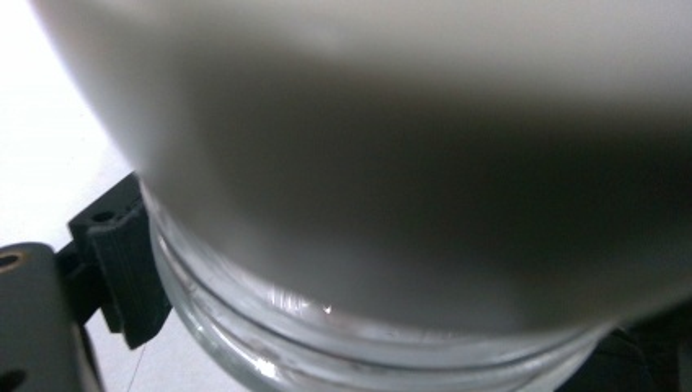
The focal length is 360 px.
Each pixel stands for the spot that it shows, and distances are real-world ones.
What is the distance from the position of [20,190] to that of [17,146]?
3.6cm

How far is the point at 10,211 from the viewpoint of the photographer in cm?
20.3

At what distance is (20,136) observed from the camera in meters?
0.23

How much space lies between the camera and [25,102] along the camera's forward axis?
0.24 m

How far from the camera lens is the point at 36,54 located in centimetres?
27.3

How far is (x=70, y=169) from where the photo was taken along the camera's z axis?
0.22m

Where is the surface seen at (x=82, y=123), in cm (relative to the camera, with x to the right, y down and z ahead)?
(-17.9, -4.9, 23.8)

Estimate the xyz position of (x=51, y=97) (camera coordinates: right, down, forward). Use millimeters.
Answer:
(-209, -70, 248)

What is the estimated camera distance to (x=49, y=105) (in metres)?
0.24

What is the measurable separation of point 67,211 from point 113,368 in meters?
0.10

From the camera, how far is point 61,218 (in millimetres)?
202

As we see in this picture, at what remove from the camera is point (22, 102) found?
0.24m

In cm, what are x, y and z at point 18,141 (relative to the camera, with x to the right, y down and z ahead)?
(-21.1, -3.5, 22.7)

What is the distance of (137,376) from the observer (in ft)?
0.54
